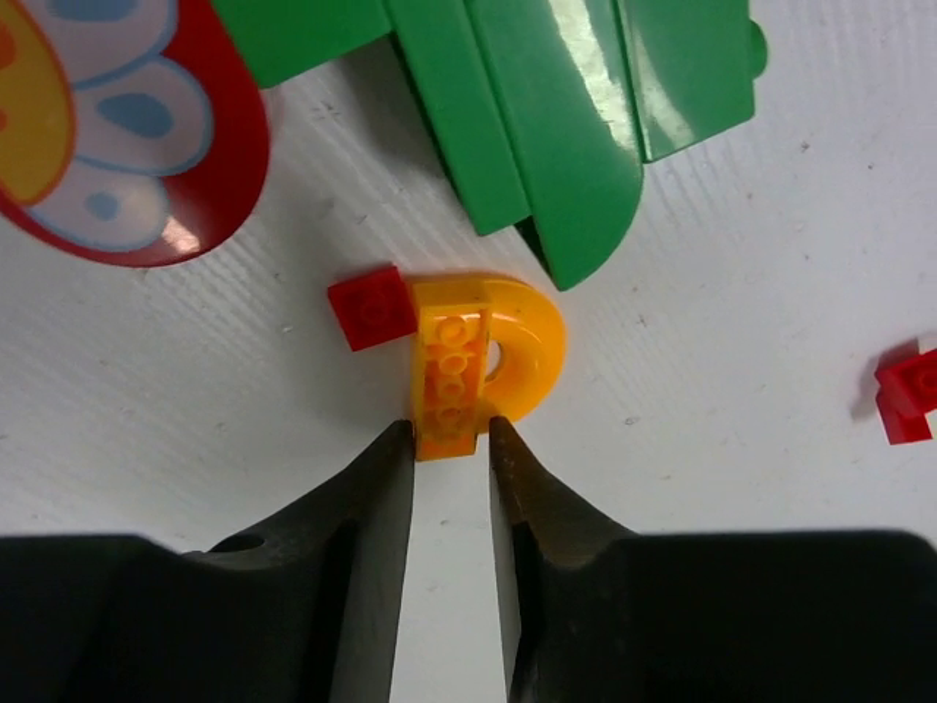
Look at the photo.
To grab the orange arch from the side while staying clear of the tiny red brick at (369, 308), approach from its left or right side, camera's view? -> right
Which side of the frame, left or right, would you cut away to lose the tiny red brick at (369, 308) while keeping the orange arch? -> left
